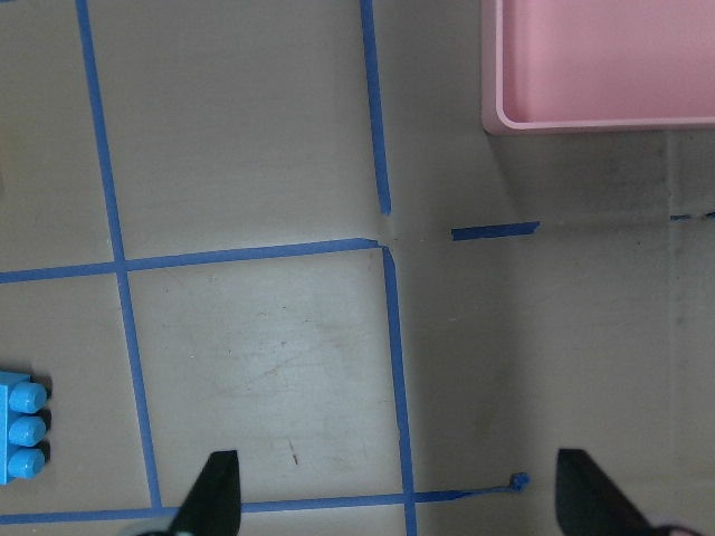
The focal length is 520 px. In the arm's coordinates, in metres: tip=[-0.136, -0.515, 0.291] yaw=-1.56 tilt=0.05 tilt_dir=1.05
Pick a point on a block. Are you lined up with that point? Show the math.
Block: pixel (24, 396)
Going straight down, the gripper lands at: (393, 305)
Offset right in the image ≈ -0.330 m
Offset up in the image ≈ -0.074 m
Image right, in the arm's axes = (cos(yaw), sin(yaw)) = (cos(-1.56), sin(-1.56)) = (0.011, -1.000)
Image up, in the arm's axes = (-sin(yaw), cos(yaw)) = (1.000, 0.011)
Move = offset right · image right + offset up · image up = -0.330 · (0.011, -1.000) + (-0.074) · (1.000, 0.011) = (-0.078, 0.329) m
New position = tip + move = (-0.136, -0.515) + (-0.078, 0.329) = (-0.214, -0.186) m
Length of the move = √((-0.078)² + 0.329²) = 0.338 m
Lined up (within 0.02 m)? 0.338 ≥ 0.02, so no
